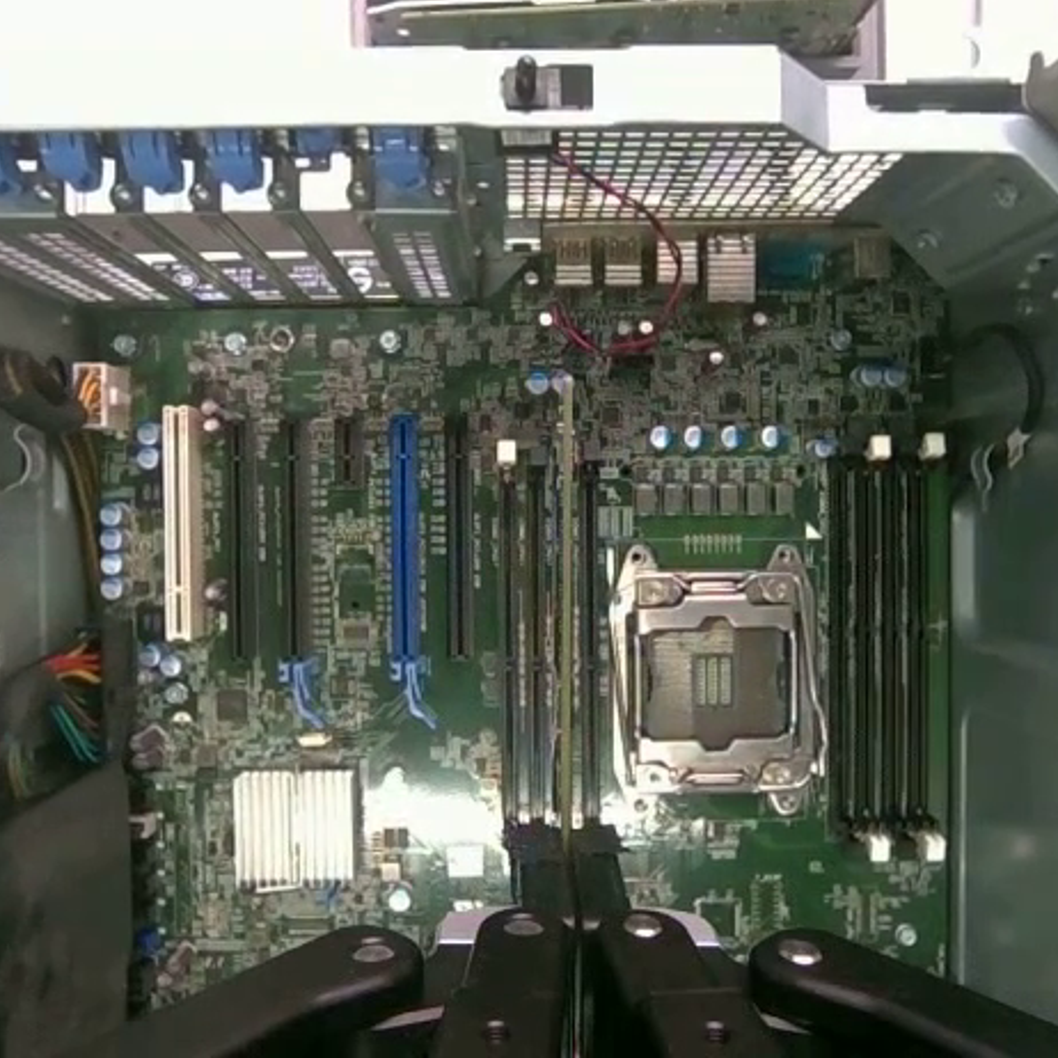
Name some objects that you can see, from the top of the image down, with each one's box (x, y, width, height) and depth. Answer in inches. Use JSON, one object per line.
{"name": "green motherboard", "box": [96, 234, 854, 771], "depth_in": 13.4}
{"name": "white expansion slot", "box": [163, 405, 43, 236], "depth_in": 12.9}
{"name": "blue expansion slot", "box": [389, 414, 48, 314], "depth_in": 13.3}
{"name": "black RAM slot", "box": [334, 414, 32, 74], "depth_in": 13.3}
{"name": "black RAM slot", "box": [444, 417, 30, 240], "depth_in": 13.3}
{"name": "black RAM slot", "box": [277, 419, 34, 241], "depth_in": 13.3}
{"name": "black RAM slot", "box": [224, 421, 37, 241], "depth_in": 13.3}
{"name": "black RAM slot", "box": [829, 460, 30, 374], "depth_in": 13.4}
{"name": "black RAM slot", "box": [577, 463, 28, 357], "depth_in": 13.3}
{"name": "black RAM slot", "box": [524, 465, 26, 355], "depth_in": 13.3}
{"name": "black RAM slot", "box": [850, 465, 27, 364], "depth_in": 13.3}
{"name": "black RAM slot", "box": [882, 465, 27, 362], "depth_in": 13.4}
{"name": "black RAM slot", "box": [905, 467, 25, 357], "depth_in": 13.3}
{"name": "black RAM slot", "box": [866, 467, 25, 357], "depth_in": 13.4}
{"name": "black RAM slot", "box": [497, 469, 25, 355], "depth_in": 13.3}
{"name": "multicolored cable bundle", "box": [44, 641, 59, 124], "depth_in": 12.0}
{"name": "silver heatsink", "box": [234, 769, 123, 124], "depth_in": 13.2}

